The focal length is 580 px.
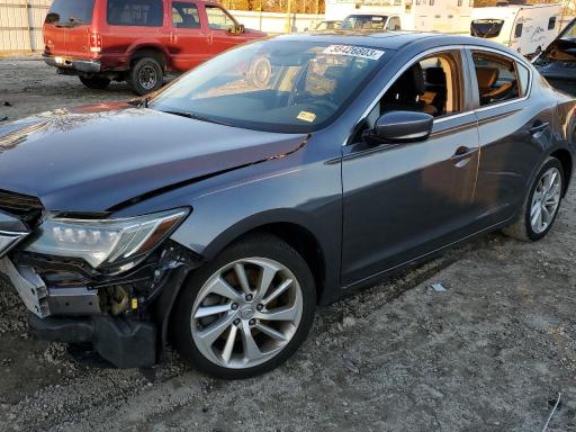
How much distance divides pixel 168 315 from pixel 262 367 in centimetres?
68

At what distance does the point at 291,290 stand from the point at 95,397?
1.10m

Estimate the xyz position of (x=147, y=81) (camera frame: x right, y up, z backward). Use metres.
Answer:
(-3.00, 2.87, -12.22)

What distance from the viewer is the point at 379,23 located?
57.2 ft

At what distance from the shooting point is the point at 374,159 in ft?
10.5

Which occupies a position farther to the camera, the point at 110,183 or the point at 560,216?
the point at 560,216

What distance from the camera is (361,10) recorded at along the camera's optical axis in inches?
828

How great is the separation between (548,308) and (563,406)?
44.3 inches

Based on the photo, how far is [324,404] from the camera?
280 centimetres

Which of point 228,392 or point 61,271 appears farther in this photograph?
point 228,392

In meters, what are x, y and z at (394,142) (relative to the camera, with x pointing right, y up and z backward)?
(0.58, 0.40, -3.16)

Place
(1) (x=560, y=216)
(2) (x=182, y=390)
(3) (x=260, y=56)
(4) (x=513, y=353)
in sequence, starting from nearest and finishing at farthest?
(2) (x=182, y=390) → (4) (x=513, y=353) → (3) (x=260, y=56) → (1) (x=560, y=216)

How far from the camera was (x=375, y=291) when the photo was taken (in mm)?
3979

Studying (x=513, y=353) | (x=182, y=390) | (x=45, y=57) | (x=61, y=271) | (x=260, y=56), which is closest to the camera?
(x=61, y=271)

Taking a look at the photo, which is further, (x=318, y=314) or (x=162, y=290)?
(x=318, y=314)

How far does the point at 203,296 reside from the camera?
2.62 meters

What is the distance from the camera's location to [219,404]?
2.75 meters

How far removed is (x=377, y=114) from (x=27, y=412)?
235 cm

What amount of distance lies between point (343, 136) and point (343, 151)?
0.27ft

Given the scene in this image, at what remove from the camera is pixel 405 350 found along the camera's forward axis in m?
3.32

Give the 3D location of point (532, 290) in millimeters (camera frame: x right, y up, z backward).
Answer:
(1742, -534, -4182)

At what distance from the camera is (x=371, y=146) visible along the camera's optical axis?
3176mm

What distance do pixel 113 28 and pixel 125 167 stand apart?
9.85m
